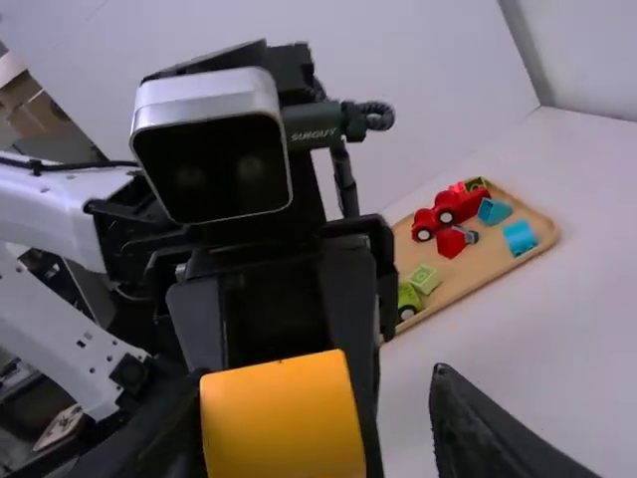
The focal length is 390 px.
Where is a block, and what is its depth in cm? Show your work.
Pixel: (285, 418)
Edge pixels: (202, 432), (358, 412)
Apparent size = √((358 − 202)² + (432 − 412)²) = 157 px
Physical size ≈ 3.2 cm
Distance = focal length × physical size ÷ apparent size = 390 × 3.2 ÷ 157 = 7.9 cm
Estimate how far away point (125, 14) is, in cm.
66.9
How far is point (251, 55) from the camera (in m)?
0.121
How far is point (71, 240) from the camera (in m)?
0.249
